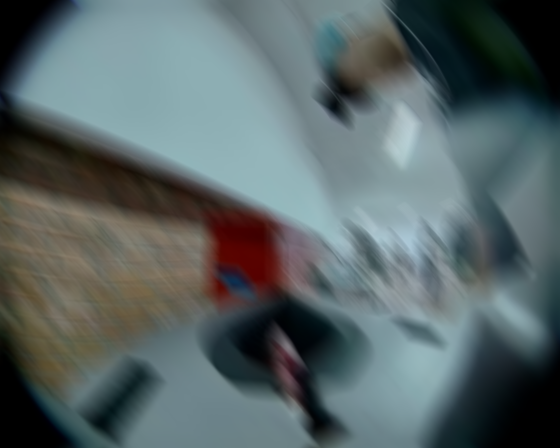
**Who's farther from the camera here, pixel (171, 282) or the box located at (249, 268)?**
Pixel (171, 282).

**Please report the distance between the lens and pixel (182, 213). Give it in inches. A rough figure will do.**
17 in.

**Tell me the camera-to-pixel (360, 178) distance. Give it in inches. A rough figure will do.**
108 in.

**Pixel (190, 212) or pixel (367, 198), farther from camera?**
Pixel (367, 198).

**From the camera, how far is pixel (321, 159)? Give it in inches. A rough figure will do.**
91 in.

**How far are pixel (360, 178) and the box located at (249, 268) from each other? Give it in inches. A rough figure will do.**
134 in.

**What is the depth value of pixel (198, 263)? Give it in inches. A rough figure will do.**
18 in.

